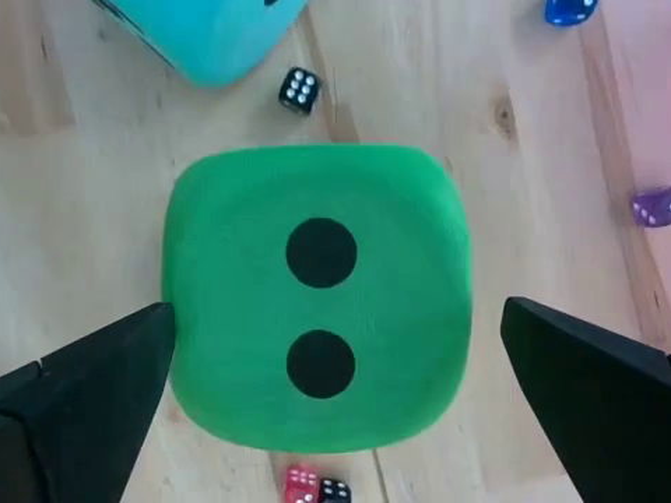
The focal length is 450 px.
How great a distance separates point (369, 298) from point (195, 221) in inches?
1.80

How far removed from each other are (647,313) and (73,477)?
0.707ft

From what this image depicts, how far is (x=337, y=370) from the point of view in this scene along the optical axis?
112 millimetres

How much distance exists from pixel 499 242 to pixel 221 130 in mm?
122

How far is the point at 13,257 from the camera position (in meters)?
0.179

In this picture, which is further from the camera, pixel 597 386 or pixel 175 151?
pixel 175 151

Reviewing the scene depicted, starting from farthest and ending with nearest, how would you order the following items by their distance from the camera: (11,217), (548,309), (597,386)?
(11,217)
(548,309)
(597,386)

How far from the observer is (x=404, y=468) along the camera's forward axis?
7.69 inches

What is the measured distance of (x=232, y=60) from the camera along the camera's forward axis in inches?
5.84

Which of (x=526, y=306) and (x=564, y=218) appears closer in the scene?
(x=526, y=306)

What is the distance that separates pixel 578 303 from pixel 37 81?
0.240 metres

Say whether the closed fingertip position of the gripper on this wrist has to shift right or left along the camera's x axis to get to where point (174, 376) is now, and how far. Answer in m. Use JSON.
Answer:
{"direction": "left", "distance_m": 0.044}

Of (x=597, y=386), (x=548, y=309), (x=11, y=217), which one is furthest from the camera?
(x=11, y=217)

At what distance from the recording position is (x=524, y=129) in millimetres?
190

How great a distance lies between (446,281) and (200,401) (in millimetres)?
67

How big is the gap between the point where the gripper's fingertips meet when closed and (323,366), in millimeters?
12

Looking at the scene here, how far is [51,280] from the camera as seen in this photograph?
0.181 metres

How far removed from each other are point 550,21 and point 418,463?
18.9 cm

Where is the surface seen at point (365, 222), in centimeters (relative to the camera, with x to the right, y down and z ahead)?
(0.7, -0.7, 11.0)

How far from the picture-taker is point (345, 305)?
0.363ft

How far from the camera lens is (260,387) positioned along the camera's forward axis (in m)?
0.111

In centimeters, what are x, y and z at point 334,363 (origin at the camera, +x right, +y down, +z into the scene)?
(0.0, 2.7, 11.1)

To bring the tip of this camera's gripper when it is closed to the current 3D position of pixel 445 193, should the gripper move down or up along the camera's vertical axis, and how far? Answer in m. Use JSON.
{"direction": "up", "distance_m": 0.033}

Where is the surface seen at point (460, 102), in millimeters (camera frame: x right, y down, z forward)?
(50, -60, 188)

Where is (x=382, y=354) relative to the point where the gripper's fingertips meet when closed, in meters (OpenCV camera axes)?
(0.007, 0.007, 0.002)

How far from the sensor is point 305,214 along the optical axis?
0.109 meters

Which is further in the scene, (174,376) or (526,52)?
(526,52)
